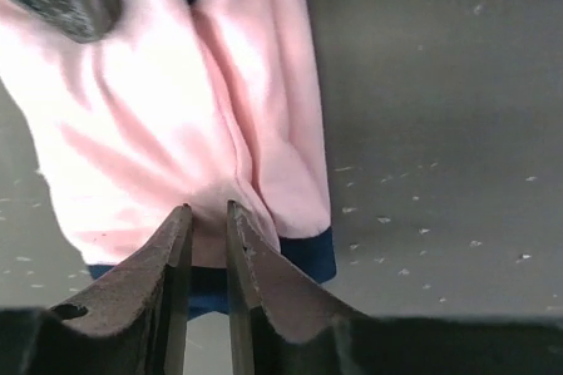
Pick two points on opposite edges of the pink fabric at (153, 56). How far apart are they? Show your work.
True size ≈ 8.4 cm
Opposite edges: (4, 81), (309, 32)
Size in pixels = √((309 - 4)² + (81 - 32)²) = 309 px
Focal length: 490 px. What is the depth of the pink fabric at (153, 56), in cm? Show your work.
Distance from the camera = focal length × true size / size in pixels = 490 × 8.4 / 309 = 13.3 cm
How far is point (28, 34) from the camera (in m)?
0.129
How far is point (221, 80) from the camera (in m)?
0.121
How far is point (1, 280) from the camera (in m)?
0.193
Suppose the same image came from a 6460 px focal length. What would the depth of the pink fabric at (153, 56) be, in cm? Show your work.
Distance from the camera = focal length × true size / size in pixels = 6460 × 8.4 / 309 = 175.6 cm
